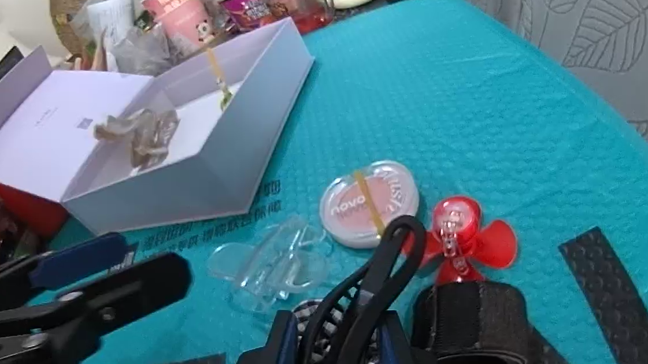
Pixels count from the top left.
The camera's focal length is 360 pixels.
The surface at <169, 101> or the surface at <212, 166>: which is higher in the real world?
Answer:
The surface at <212, 166>
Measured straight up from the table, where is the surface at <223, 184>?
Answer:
27 millimeters
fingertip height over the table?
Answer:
31 millimeters
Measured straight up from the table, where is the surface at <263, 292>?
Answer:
0 millimeters
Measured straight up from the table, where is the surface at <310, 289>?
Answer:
0 millimeters
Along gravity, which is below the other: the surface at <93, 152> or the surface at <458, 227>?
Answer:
The surface at <458, 227>
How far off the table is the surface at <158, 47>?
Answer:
86 millimeters
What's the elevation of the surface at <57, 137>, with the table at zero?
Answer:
100 millimeters
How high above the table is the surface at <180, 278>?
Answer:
69 millimeters
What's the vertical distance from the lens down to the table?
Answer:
146 millimeters
